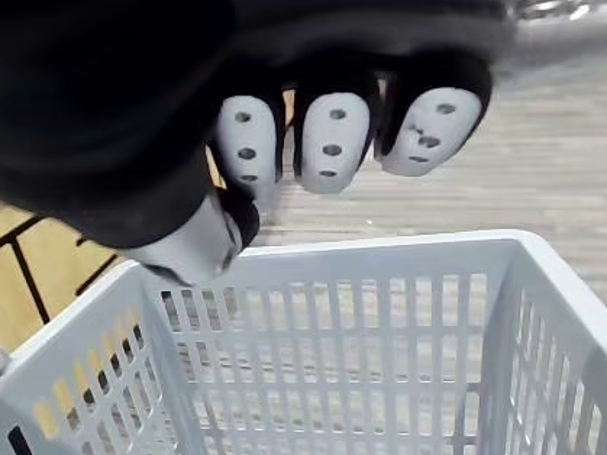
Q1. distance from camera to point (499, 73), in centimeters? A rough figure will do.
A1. Approximately 7 centimeters.

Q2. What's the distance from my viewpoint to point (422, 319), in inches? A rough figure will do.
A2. The camera is 12 inches from point (422, 319).

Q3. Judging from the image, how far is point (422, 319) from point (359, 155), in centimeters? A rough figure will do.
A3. Estimated: 22 centimeters.

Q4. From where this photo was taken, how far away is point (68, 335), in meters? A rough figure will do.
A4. Around 0.23 meters.

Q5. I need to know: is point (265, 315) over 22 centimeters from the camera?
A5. yes

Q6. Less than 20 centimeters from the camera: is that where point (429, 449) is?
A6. no

